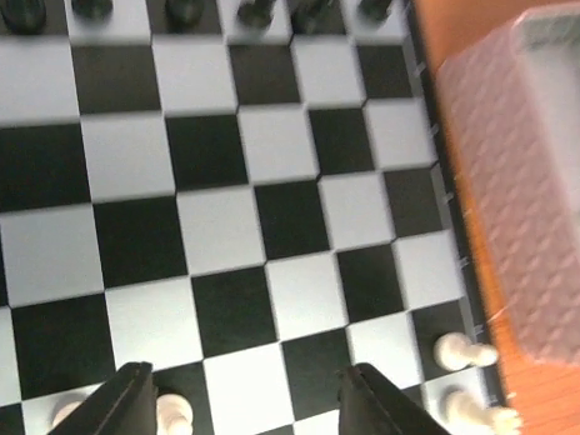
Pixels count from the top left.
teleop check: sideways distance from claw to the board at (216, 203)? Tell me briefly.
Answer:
Just about 13 mm to the left.
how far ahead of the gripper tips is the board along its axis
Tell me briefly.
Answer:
Around 107 mm forward.
